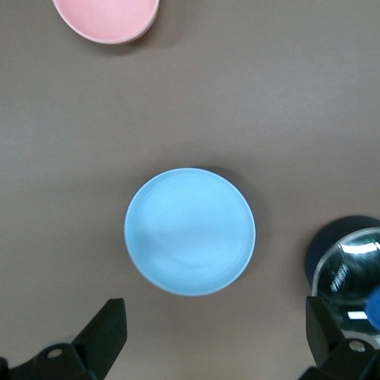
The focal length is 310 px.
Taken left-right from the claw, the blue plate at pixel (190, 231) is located 6 centimetres left.
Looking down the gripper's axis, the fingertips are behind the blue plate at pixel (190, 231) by 32 centimetres.
